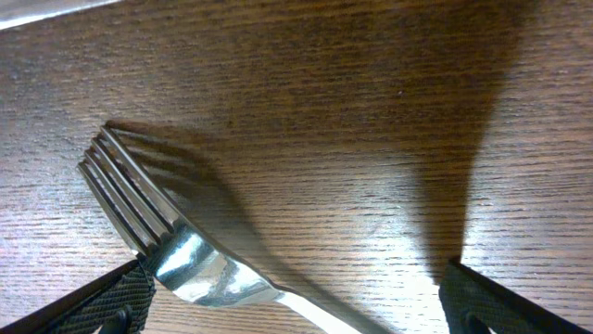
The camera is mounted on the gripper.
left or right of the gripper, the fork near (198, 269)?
left

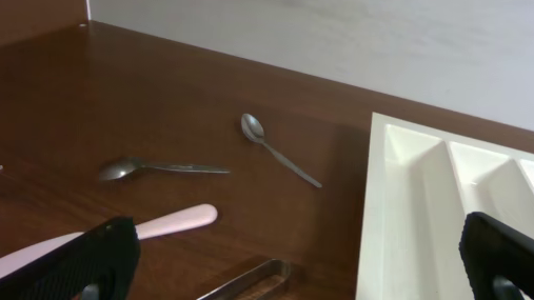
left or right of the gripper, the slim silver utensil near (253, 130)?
left

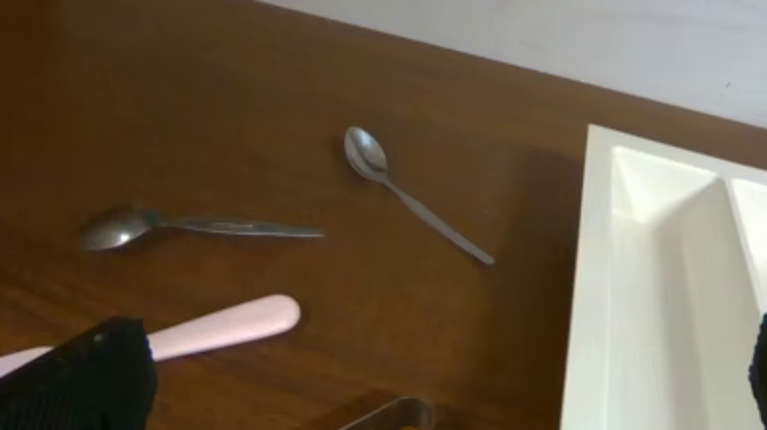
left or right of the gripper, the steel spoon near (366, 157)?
left

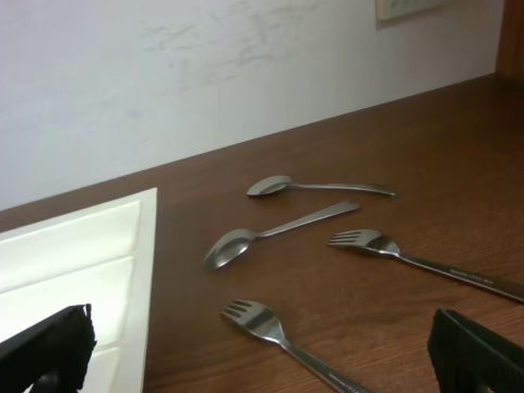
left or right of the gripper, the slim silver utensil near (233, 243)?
left

